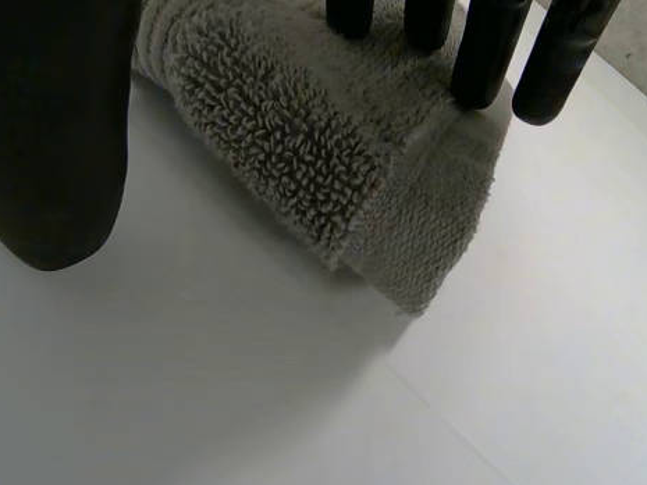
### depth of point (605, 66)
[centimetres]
52.8 cm

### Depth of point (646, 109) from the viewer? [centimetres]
50.4 cm

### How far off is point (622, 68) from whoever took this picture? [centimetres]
54.1 cm

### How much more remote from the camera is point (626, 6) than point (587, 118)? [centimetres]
10.1 cm

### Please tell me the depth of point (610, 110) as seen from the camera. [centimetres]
45.1 cm

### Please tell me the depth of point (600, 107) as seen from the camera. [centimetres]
44.4 cm

